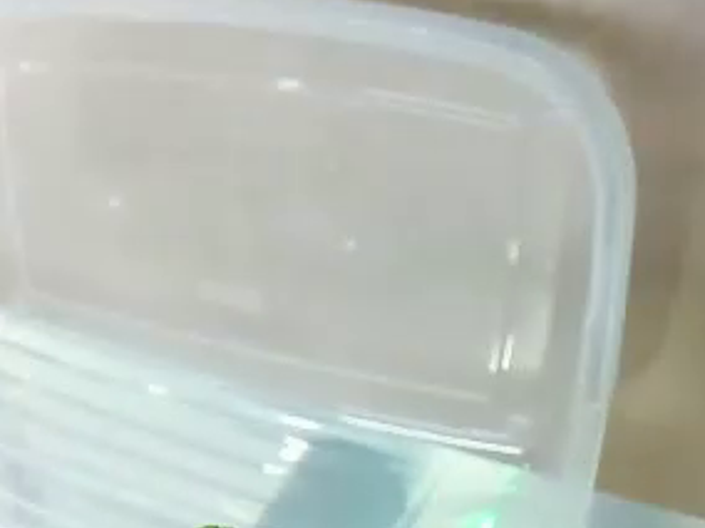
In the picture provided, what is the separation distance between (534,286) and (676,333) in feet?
0.173

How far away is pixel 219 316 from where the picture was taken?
37.7cm

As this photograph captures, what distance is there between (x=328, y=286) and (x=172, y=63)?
105 millimetres

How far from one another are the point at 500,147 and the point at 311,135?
0.229 ft

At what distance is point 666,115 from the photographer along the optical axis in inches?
10.72

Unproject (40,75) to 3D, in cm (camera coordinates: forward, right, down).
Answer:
(36.4, -13.3, -8.0)

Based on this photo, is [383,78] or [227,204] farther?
[227,204]

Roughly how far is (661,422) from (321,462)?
146 millimetres

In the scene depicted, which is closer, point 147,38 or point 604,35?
point 604,35

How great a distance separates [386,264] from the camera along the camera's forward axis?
1.097ft

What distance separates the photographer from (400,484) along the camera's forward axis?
37.0 centimetres

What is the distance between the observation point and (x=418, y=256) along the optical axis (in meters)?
0.327

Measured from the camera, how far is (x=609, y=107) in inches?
7.48

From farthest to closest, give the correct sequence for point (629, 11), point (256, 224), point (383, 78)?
point (256, 224) → point (383, 78) → point (629, 11)

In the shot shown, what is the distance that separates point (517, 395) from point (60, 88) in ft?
0.734

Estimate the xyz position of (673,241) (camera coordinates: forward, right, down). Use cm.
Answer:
(28.8, 10.6, -0.8)

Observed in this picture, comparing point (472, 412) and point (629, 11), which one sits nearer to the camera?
point (629, 11)

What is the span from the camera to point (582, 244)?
30.1cm

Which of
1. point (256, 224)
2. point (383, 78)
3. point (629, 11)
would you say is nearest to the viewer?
point (629, 11)

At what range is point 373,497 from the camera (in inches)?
14.82

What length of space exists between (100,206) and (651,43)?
234 mm

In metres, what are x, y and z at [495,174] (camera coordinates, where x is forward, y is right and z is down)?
(0.303, 0.048, -0.031)

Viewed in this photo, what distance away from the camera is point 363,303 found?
34.6 cm
